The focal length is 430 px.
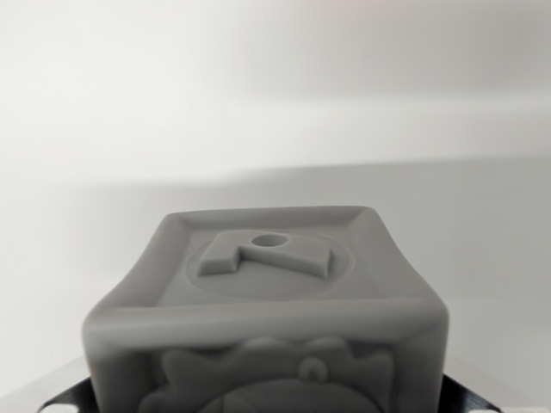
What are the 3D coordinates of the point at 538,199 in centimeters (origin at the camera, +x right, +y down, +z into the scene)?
(9.6, -0.3, 16.4)

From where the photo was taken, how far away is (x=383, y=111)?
155 mm

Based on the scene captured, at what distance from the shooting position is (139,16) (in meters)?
0.15

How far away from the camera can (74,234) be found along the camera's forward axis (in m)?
0.17

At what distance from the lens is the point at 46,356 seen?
18.4 cm

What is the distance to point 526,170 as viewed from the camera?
16.1 centimetres

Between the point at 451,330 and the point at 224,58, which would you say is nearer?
the point at 224,58

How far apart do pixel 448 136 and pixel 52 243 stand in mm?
154

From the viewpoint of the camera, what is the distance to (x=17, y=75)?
152 millimetres

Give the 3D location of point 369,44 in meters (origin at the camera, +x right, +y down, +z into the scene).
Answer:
(0.030, -0.056, 0.149)

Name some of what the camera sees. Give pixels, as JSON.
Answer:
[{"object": "grey embossed cube", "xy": [267, 318]}]

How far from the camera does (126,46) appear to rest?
0.15 meters

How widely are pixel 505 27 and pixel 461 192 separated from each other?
57mm

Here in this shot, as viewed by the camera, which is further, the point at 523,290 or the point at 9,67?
the point at 523,290

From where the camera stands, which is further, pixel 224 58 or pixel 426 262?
pixel 426 262

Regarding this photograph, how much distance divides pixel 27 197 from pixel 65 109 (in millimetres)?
37

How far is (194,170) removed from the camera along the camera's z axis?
0.530 ft

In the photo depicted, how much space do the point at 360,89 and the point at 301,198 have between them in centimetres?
4.4
